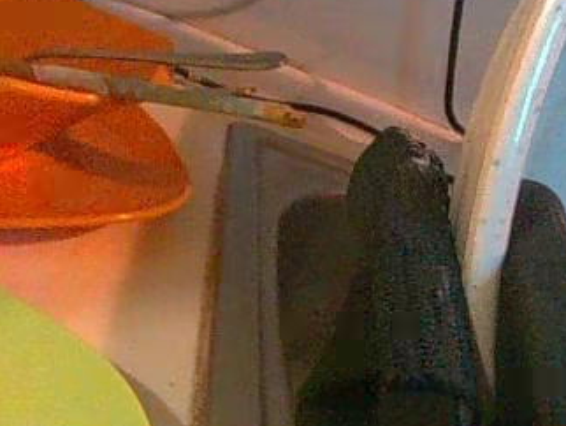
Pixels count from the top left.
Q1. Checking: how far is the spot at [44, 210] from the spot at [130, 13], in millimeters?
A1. Roughly 250 mm.

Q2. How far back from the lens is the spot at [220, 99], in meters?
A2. Roughly 0.292 m.

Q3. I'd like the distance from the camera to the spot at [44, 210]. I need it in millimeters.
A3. Roughly 302 mm.

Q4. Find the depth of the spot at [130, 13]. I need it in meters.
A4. Roughly 0.510 m.

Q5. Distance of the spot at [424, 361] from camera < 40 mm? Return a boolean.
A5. False

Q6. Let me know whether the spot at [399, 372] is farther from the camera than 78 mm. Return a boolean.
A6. False

